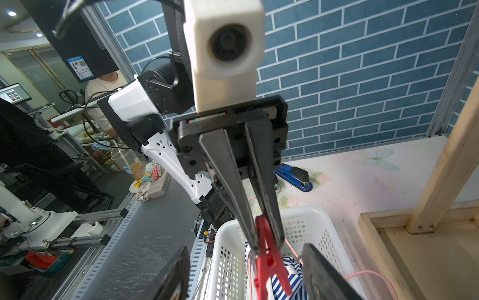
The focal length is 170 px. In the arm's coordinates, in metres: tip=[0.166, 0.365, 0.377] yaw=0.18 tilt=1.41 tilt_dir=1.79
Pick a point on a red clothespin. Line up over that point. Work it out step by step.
Red clothespin: pixel (270, 266)
Where the gripper would land: (254, 277)
Offset right in the picture ≈ 0.011 m
Offset up in the picture ≈ 0.005 m
Picture right, in the arm's axes = (cos(yaw), sin(yaw)) = (cos(0.18), sin(0.18)) = (0.984, 0.179)
Picture up, in the arm's axes = (-sin(yaw), cos(yaw)) = (-0.179, 0.984)
Move = offset right × picture right + offset up × picture up = 0.011 × (0.984, 0.179) + 0.005 × (-0.179, 0.984) = (0.010, 0.007) m
New position = tip + move = (0.166, 0.365) + (0.010, 0.007) = (0.176, 0.372) m
Distance to move = √(0.010² + 0.007²) = 0.012 m
Lined up before the move (within 0.02 m)? 0.012 < 0.02, so yes
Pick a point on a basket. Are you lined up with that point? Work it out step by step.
Basket: pixel (308, 226)
Where the gripper would land: (254, 277)
Offset right in the picture ≈ 0.089 m
Offset up in the picture ≈ 0.188 m
Picture right, in the arm's axes = (cos(yaw), sin(yaw)) = (cos(0.18), sin(0.18)) = (0.984, 0.179)
Picture up, in the arm's axes = (-sin(yaw), cos(yaw)) = (-0.179, 0.984)
Move = offset right × picture right + offset up × picture up = 0.089 × (0.984, 0.179) + 0.188 × (-0.179, 0.984) = (0.054, 0.201) m
New position = tip + move = (0.166, 0.365) + (0.054, 0.201) = (0.220, 0.566) m
Distance to move = √(0.054² + 0.201²) = 0.208 m
Lined up (within 0.02 m)? 0.208 ≥ 0.02, so no
